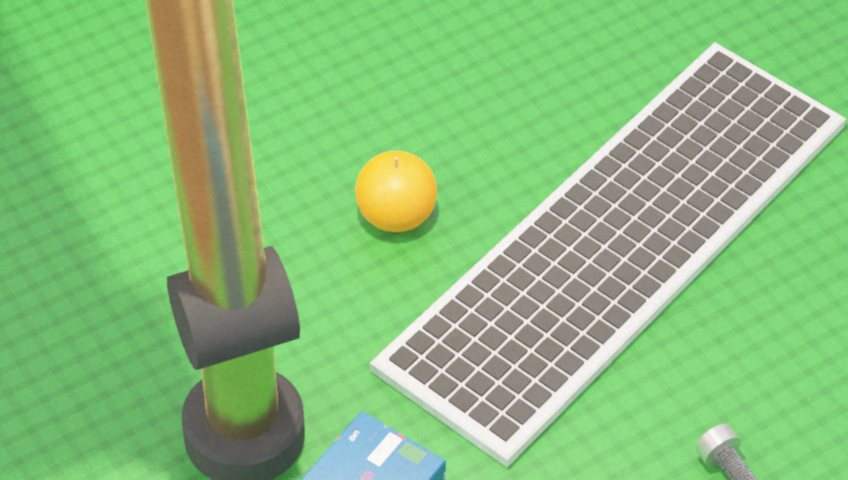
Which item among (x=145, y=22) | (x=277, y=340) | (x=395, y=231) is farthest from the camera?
(x=145, y=22)

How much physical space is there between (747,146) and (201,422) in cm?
50.1

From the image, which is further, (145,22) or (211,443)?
(145,22)

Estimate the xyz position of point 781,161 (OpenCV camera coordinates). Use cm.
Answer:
(28.2, -6.2, 174.7)

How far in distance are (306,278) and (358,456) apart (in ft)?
1.185

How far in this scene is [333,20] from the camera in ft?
6.115

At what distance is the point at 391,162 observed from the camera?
1688 millimetres

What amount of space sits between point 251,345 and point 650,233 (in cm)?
38.6

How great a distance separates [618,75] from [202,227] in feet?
1.783

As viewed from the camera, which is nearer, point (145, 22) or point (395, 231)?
point (395, 231)

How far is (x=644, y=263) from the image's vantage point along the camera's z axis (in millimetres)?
1680

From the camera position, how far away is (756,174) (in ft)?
5.703

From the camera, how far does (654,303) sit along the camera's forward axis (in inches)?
65.36

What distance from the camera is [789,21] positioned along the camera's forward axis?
1870mm

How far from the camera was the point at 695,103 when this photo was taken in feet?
5.858

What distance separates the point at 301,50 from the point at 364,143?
0.116 m

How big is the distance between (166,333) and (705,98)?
18.84 inches

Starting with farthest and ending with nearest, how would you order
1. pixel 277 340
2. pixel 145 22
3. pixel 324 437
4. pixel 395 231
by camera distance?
pixel 145 22 → pixel 395 231 → pixel 324 437 → pixel 277 340

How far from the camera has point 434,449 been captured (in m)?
1.592

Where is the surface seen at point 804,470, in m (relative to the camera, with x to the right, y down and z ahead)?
(0.273, 0.165, 1.584)

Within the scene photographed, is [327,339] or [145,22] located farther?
[145,22]

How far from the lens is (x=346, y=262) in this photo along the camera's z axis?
1.699 m

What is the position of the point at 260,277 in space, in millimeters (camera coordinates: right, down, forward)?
(-107, 24, 1441)
